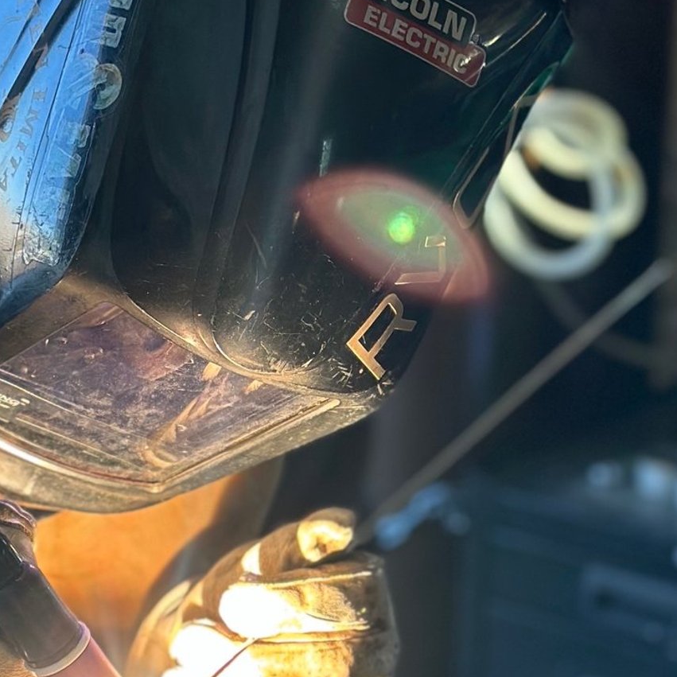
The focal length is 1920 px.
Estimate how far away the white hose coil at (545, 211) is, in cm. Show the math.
Opposite edges: (562, 88), (562, 281)
Real size ~ 27.3 cm
Size in the image = 281 - 88 = 193 px
Depth = focal length * real size / size in the image = 1920 * 27.3 / 193 = 271.6 cm
